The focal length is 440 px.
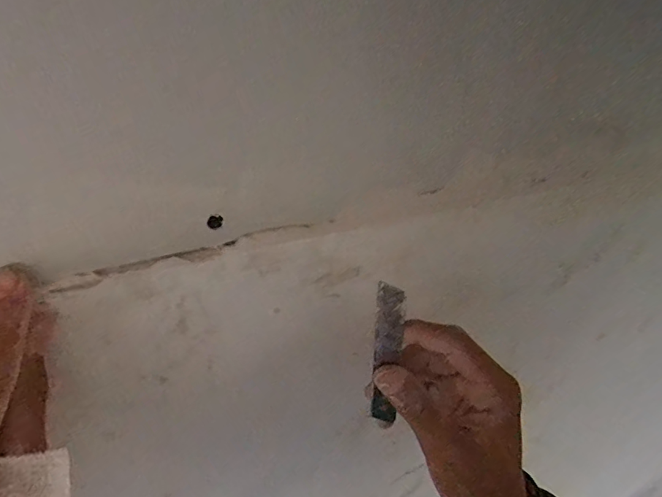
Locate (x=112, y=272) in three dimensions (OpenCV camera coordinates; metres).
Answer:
(-0.098, 0.011, 0.197)

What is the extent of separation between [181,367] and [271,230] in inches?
3.81

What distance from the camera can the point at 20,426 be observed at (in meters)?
0.17

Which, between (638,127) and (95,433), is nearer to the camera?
(638,127)

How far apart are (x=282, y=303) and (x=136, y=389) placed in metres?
0.09

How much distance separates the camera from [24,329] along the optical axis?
0.17 metres

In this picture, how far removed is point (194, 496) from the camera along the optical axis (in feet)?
1.07

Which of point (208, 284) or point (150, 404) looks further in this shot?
point (150, 404)

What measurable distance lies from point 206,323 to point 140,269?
1.99 inches

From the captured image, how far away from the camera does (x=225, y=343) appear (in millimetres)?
253

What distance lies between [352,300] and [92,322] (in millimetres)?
146

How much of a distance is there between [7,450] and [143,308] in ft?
0.24

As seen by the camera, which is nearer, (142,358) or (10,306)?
(10,306)

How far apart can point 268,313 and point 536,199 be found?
25.2 cm

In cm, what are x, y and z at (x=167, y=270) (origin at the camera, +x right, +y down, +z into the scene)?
(-7.7, 1.0, 20.8)

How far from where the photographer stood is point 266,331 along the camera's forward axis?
26.3 centimetres

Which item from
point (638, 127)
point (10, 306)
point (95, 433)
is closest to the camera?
point (10, 306)

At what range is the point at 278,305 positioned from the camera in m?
0.25

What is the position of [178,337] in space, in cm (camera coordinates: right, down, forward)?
(-8.1, 4.7, 23.4)

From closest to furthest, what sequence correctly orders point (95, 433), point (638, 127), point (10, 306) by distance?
point (10, 306)
point (638, 127)
point (95, 433)

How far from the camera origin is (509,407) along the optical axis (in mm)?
259

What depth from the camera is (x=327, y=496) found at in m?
0.44

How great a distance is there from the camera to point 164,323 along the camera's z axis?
0.734 ft
